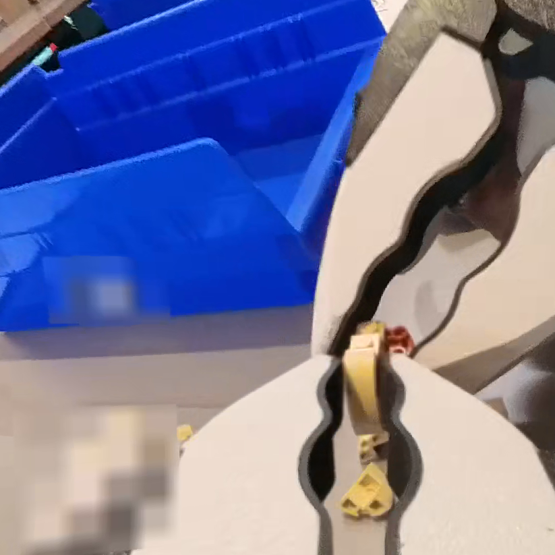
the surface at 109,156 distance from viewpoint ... 544 millimetres.
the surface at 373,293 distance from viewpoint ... 155 millimetres.
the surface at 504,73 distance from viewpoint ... 156 millimetres.
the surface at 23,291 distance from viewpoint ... 381 millimetres.
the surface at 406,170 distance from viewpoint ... 151 millimetres.
